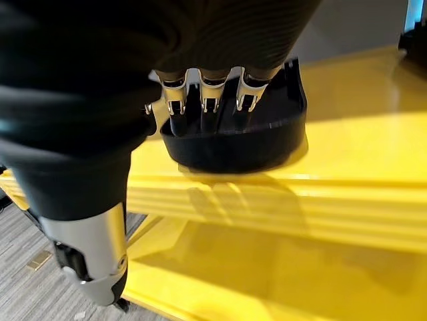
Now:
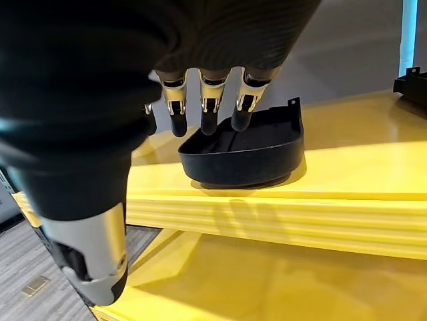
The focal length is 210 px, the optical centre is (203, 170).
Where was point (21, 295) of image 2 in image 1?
[26, 269]
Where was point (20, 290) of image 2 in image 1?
[25, 265]
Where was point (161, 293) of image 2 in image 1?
[158, 265]
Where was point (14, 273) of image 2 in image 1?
[17, 249]
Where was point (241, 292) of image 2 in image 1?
[235, 262]
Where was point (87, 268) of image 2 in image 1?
on the gripper
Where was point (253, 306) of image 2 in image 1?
[246, 274]
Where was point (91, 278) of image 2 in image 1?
on the gripper
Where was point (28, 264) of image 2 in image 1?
[30, 239]
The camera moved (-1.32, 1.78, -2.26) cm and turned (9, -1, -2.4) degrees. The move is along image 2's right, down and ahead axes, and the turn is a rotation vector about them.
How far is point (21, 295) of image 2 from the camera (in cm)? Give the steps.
Match in image 1: (26, 269)
Lens distortion: small
Without the rotation = (26, 269) rotated by (-9, 1, 2.4) degrees = (12, 303)
Shift in x = 12 - 21 = -9 px, too small to triangulate
Depth: about 98.5 cm
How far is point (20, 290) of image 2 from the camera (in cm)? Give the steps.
Match in image 1: (25, 265)
Lens distortion: small
Without the rotation = (25, 265) rotated by (-9, 1, 2.4) degrees = (12, 298)
Shift in x = 12 - 20 = -8 px, too small to triangulate
Depth: about 101.8 cm
